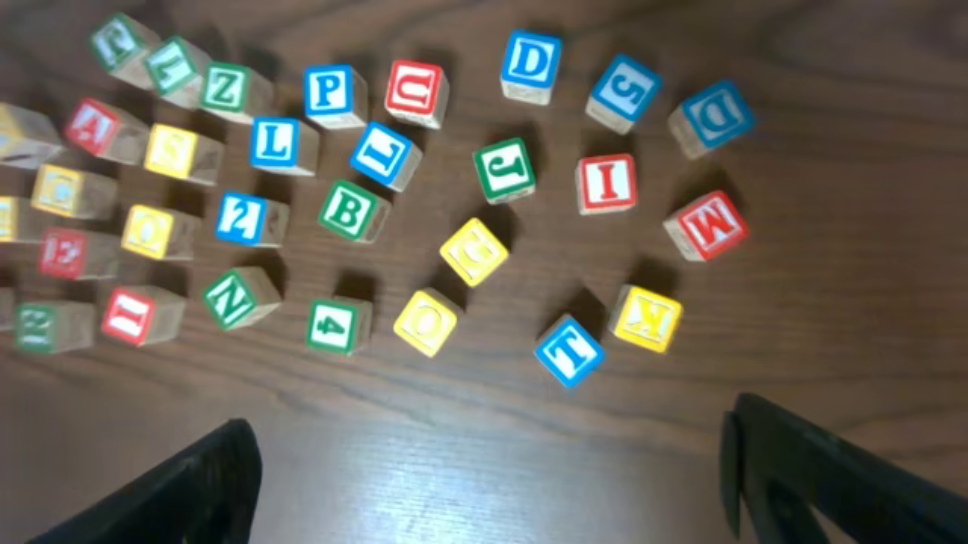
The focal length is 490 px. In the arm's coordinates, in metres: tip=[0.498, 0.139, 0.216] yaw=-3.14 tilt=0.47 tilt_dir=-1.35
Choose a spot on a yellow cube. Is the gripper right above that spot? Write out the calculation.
Yellow cube: at (425, 324)
Spot straight below the gripper: (517, 335)
Offset right in the image ≈ -0.053 m
Offset up in the image ≈ 0.008 m
Image right, in the arm's axes = (cos(yaw), sin(yaw)) = (cos(-3.14), sin(-3.14)) = (-1.000, -0.002)
Image up, in the arm's axes = (-sin(yaw), cos(yaw)) = (0.002, -1.000)
Move = offset right * image right + offset up * image up = -0.053 * (-1.000, -0.002) + 0.008 * (0.002, -1.000) = (0.053, -0.008) m
Goal = tip + move = (0.498, 0.139) + (0.053, -0.008) = (0.551, 0.131) m
Length of the move = sqrt(0.053^2 + (-0.008)^2) = 0.054 m
Lined up (within 0.02 m)? 0.054 >= 0.02, so no
